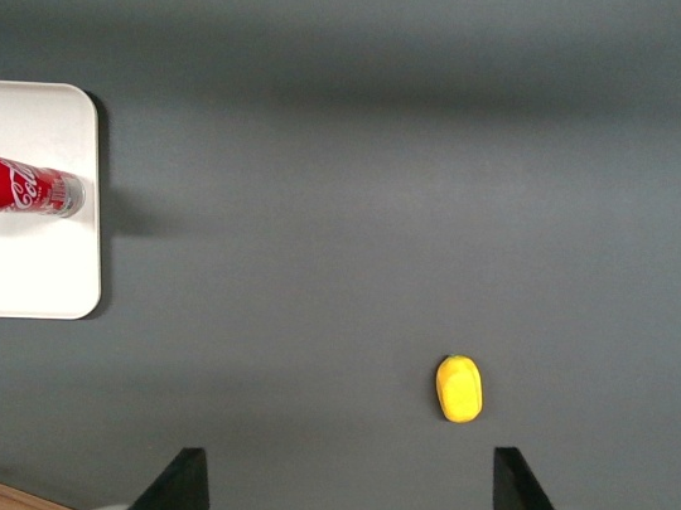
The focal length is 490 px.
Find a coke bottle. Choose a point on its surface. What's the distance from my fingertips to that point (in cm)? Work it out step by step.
Where the fingertips would meet: pixel (345, 457), depth ≈ 15.5 cm
Coke bottle: pixel (23, 189), depth ≈ 45.8 cm
Ahead = object depth - fingertip depth = 45.8 - 15.5 = 30.3 cm
Right of the fingertips ≈ -32.6 cm
Down from the fingertips ≈ -14.9 cm
Straight-line distance = sqrt(ahead^2 + right^2 + down^2) = sqrt(30.3^2 + (-32.6)^2 + (-14.9)^2) = 46.9 cm
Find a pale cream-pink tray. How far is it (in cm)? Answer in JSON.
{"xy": [23, 271], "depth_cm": 56.3}
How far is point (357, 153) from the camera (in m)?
0.564
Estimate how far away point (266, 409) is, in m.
0.594
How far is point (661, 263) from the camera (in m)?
0.592
